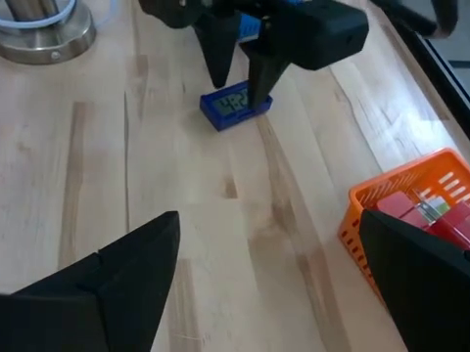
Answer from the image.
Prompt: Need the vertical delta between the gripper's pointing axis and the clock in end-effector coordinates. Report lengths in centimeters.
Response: up 1.4

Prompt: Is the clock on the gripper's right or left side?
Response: left

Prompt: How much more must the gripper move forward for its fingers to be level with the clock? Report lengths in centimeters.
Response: 21.3

